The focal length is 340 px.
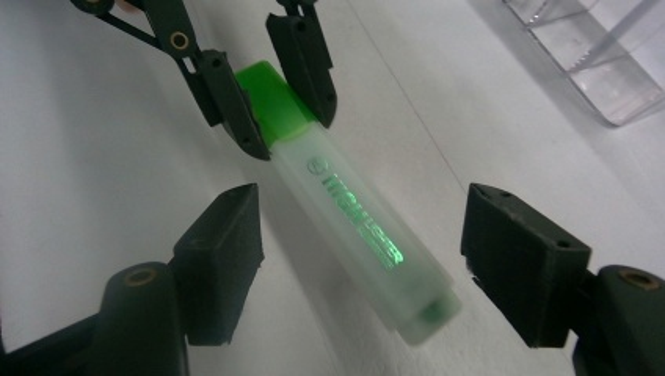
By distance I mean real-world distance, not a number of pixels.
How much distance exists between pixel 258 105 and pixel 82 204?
0.090m

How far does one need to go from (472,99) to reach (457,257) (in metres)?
0.095

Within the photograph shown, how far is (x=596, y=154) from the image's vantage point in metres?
0.191

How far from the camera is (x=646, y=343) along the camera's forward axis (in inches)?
1.93

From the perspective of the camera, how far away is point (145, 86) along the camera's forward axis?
6.84 inches

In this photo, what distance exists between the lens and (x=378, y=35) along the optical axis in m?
0.207

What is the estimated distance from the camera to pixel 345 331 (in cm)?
14.0

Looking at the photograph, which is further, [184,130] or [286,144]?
[184,130]

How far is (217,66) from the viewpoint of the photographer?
10.5 centimetres

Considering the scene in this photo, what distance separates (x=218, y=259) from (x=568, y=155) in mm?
198

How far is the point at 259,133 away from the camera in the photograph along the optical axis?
125mm

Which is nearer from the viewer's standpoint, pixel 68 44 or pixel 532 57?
pixel 68 44

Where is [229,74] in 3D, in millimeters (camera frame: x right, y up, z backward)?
(-32, 35, -106)

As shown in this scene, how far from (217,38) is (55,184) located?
109 millimetres

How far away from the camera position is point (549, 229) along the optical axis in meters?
0.072

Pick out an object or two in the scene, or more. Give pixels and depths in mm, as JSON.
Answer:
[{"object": "highlighter", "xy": [353, 227], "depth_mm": 110}]

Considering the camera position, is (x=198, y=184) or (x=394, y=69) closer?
(x=198, y=184)

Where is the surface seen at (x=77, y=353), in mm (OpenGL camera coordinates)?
(-43, -28, -57)
